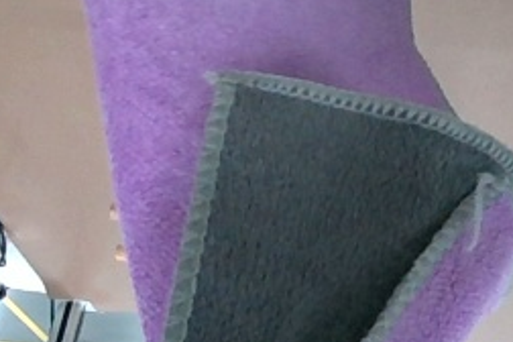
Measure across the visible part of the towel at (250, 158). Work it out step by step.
True span ~ 8.6 cm
Opposite edges: (116, 182), (458, 121)
Apparent span = sqrt((458 - 116)**2 + (182 - 121)**2) = 347 px
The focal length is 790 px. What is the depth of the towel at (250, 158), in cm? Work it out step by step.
Distance = focal length * true span / apparent span = 790 * 8.6 / 347 = 19.6 cm
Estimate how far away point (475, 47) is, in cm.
63.1
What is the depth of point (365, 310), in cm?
17.8
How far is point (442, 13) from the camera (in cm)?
60.1
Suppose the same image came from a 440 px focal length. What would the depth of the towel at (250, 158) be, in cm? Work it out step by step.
Distance = focal length * true span / apparent span = 440 * 8.6 / 347 = 10.9 cm
